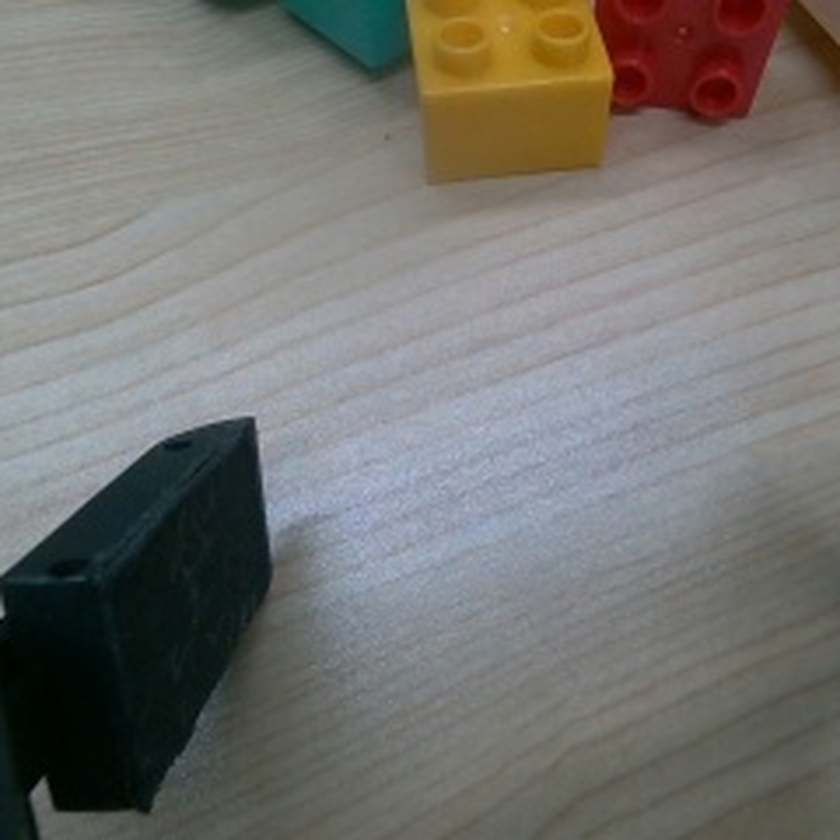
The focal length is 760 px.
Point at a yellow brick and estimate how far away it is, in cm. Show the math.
Location: (509, 54)
Endpoints: (422, 91), (610, 72)
Apparent size = √((610 - 422)² + (91 - 72)²) = 189 px
Actual size ≈ 3.0 cm
Depth = focal length × actual size / apparent size = 760 × 3.0 / 189 = 12.1 cm
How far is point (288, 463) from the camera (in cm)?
11.0
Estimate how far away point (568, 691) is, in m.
0.095
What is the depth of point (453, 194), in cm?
13.5
